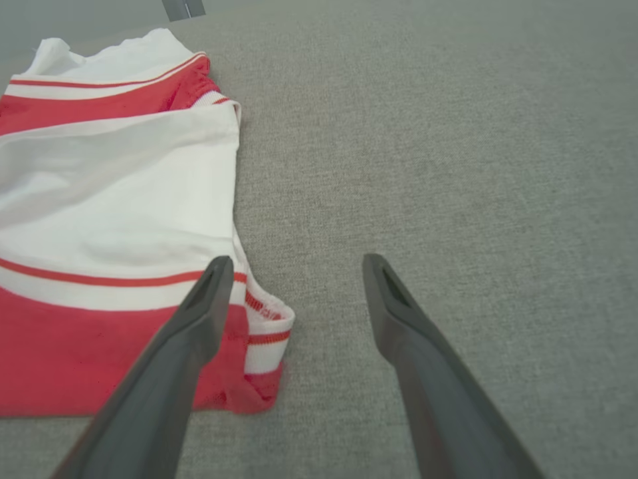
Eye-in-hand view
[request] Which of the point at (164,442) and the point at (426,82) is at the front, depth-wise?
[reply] point at (164,442)
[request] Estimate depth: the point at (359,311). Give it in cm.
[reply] 13.1
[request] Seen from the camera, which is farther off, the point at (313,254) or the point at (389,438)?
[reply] point at (313,254)
